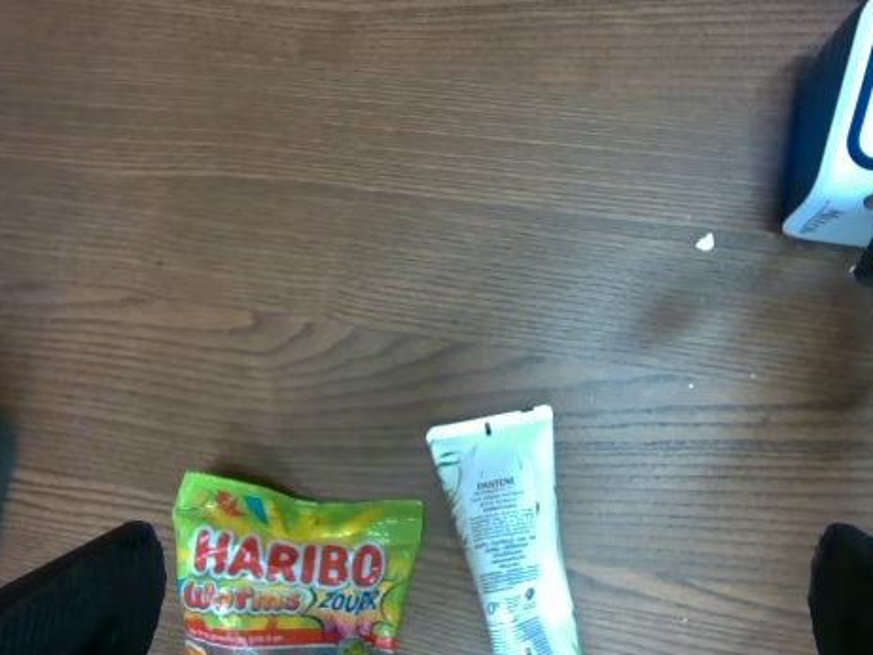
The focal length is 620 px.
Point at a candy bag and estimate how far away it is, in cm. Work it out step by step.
Location: (292, 565)
Endpoints: (178, 574), (401, 604)
Size in the image = √((401 − 178)² + (604 − 574)²) = 225 px
Physical size ≈ 12.7 cm
Distance from the camera = focal length × physical size / size in the image = 620 × 12.7 / 225 = 35.0 cm
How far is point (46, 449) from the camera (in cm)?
39.8
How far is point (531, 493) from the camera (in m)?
0.351
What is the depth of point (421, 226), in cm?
39.5
